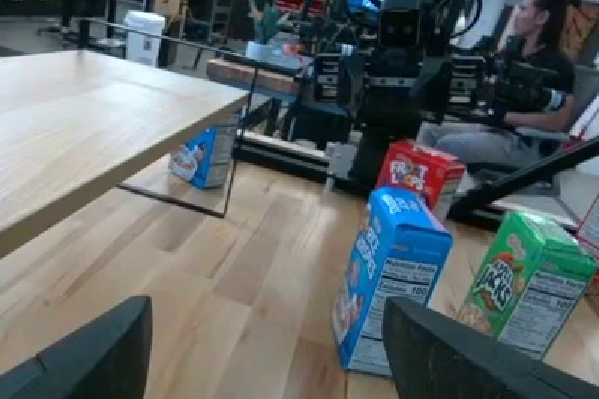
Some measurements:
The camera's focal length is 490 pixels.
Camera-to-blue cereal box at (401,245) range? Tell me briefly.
That's 0.319 m.
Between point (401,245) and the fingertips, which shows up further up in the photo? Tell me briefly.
Point (401,245) is further up in the photo.
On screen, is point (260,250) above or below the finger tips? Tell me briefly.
In the 2D image, point (260,250) is above the finger tips.
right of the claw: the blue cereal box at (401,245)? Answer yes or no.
Yes
